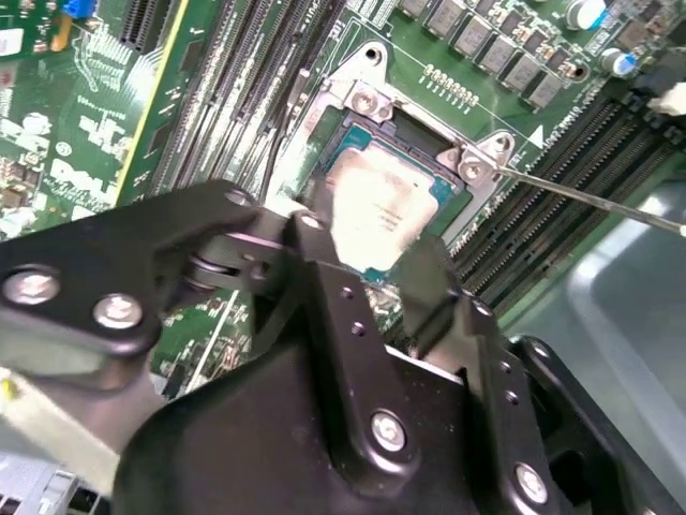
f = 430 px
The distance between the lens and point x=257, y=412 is 0.064 m.
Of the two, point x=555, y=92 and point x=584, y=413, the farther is point x=555, y=92.
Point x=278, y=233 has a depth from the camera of 0.113 m.
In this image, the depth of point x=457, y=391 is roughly 0.093 m.
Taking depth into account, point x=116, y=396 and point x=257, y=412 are 0.021 m apart.
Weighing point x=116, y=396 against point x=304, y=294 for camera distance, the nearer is point x=116, y=396.
